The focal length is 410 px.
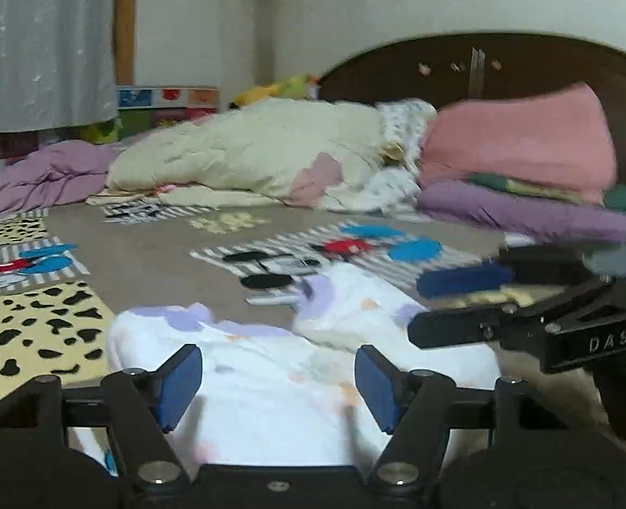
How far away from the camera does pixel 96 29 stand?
128.5 cm

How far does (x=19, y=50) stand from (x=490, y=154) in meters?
1.669

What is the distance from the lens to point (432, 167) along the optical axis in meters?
1.078

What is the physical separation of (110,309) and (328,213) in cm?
55.8

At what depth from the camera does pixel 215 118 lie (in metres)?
1.167

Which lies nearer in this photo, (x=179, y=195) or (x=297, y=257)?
(x=297, y=257)

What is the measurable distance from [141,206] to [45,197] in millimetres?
349

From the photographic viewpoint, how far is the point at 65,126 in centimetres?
130.9

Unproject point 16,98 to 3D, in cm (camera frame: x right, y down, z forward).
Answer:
(-111.9, -61.2, 115.6)

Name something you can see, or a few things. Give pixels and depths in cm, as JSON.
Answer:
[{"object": "cream quilt", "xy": [256, 150], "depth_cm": 98.7}, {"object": "dark headboard", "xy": [493, 62], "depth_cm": 110.4}]

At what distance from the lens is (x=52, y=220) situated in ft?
2.820

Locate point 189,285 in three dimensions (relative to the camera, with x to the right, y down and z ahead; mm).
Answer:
(-155, 40, 495)

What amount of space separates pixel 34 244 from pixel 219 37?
153.4 centimetres

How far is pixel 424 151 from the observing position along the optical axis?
115.8cm

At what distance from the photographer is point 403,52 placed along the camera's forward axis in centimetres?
135.1

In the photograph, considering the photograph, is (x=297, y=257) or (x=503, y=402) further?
(x=297, y=257)

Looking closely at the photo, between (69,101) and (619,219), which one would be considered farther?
(69,101)

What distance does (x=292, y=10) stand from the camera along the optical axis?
5.789 feet
